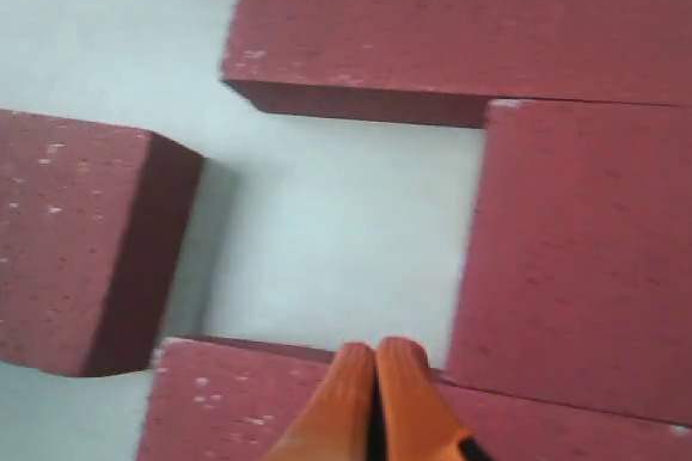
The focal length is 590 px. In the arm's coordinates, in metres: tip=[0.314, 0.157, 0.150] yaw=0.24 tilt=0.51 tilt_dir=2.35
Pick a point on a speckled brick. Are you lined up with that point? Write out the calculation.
Speckled brick: pixel (97, 196)
Spot straight below the gripper: (454, 330)
Gap right in the picture: about -0.169 m
Gap up in the picture: about 0.056 m
Picture right, in the arm's axes = (cos(yaw), sin(yaw)) = (cos(0.24), sin(0.24)) = (0.971, 0.238)
Picture up, in the arm's axes = (-sin(yaw), cos(yaw)) = (-0.238, 0.971)
Move = gap right * picture right + gap up * picture up = -0.169 * (0.971, 0.238) + 0.056 * (-0.238, 0.971) = (-0.177, 0.014) m
Goal = tip + move = (0.314, 0.157) + (-0.177, 0.014) = (0.137, 0.171) m
Distance to move = sqrt((-0.177)^2 + 0.014^2) = 0.178 m
Lined up (within 0.02 m)? 0.178 >= 0.02, so no
